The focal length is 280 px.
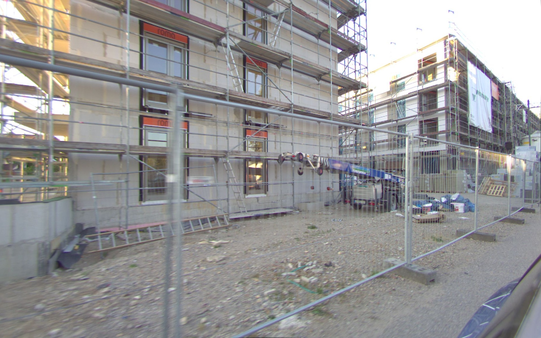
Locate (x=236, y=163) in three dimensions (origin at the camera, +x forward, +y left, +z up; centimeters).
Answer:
(1093, 119, 10)

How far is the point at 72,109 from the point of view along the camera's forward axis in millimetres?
7556

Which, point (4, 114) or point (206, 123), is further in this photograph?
point (206, 123)

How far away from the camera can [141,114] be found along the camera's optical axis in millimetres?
8677

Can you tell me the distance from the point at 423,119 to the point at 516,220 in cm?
2175

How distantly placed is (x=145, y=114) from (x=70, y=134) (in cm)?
207

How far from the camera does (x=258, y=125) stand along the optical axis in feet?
33.3

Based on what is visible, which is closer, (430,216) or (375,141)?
(430,216)

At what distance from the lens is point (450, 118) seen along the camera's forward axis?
1102 inches

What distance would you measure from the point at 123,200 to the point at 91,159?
54.9 inches

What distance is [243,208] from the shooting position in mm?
10759

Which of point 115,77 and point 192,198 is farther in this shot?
point 192,198

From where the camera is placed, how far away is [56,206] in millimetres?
5956

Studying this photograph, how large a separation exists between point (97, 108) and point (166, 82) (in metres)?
7.62

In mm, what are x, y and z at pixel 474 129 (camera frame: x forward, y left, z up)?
(30300, -22548, 3721)

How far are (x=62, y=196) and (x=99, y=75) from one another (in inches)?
259

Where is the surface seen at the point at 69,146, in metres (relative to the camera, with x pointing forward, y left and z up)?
(6.54, 4.62, 0.44)

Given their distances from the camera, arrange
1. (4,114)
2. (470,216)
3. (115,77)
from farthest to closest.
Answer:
(470,216) → (4,114) → (115,77)

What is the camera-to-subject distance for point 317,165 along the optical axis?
29.9 ft

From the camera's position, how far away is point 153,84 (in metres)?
1.67

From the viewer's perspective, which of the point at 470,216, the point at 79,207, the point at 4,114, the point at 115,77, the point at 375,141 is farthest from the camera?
the point at 375,141

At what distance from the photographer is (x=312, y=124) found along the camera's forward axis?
13899mm

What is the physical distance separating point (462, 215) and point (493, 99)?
3080cm
